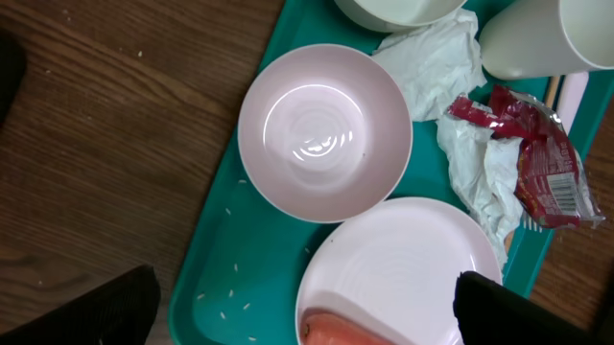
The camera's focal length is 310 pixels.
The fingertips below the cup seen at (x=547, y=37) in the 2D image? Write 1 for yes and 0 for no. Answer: 1.
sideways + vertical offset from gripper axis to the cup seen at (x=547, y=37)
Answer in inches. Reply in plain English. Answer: To center the cup seen at (x=547, y=37) on the tool axis, the gripper moves 6.2 in right and 2.5 in up.
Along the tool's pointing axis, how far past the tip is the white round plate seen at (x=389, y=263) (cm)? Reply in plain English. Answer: Along where the gripper points, the separation between its tips and the white round plate seen at (x=389, y=263) is 14.1 cm.
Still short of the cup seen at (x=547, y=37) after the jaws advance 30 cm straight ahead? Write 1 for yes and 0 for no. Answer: 0
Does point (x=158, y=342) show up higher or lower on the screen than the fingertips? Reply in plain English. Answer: In the image, point (x=158, y=342) appears lower than the fingertips.
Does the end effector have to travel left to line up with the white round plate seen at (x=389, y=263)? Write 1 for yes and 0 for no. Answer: 0
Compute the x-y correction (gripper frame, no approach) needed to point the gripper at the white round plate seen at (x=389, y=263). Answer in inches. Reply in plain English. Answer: The alignment correction needed for the white round plate seen at (x=389, y=263) in the tool frame is 2.8 in right and 4.7 in down.
